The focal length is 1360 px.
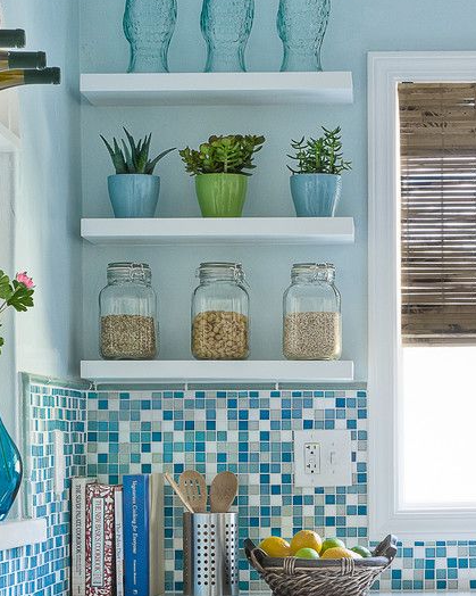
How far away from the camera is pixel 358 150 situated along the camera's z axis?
352cm

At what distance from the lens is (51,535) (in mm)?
3040

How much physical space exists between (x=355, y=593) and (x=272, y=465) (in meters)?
0.50

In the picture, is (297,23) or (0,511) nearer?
(0,511)

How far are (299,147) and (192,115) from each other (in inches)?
11.6

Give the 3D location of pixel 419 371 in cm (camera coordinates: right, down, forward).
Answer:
(47, 19, 350)

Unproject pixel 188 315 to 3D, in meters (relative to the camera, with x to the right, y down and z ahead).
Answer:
(-0.13, 0.05, 3.50)

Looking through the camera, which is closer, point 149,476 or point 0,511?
point 0,511

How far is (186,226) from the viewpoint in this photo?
3303 mm

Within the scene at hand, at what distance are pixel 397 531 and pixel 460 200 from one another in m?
0.86

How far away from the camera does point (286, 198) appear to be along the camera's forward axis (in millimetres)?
3505

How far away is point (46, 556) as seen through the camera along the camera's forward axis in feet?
9.76

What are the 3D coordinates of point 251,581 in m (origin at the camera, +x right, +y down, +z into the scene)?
(0.03, 0.71, 3.37)

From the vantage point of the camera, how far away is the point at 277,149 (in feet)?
11.6

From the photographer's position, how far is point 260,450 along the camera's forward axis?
342cm

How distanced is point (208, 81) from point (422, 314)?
79cm

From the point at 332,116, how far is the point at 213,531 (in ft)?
3.63

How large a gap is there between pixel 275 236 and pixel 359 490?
0.68 metres

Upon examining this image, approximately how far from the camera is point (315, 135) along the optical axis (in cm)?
352

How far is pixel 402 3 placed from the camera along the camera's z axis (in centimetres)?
355

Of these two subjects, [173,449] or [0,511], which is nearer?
[0,511]
